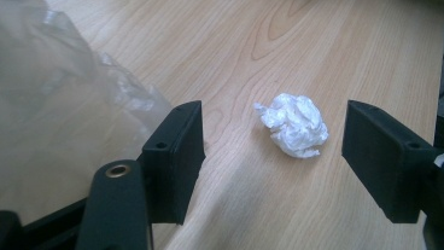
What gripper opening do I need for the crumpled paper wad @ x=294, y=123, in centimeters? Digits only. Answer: 3.0
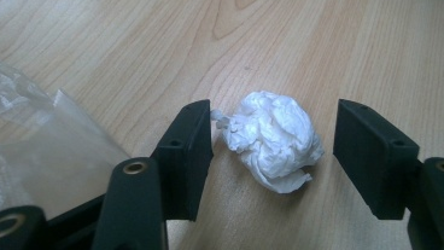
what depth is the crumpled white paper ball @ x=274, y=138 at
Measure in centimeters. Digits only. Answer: 9.3
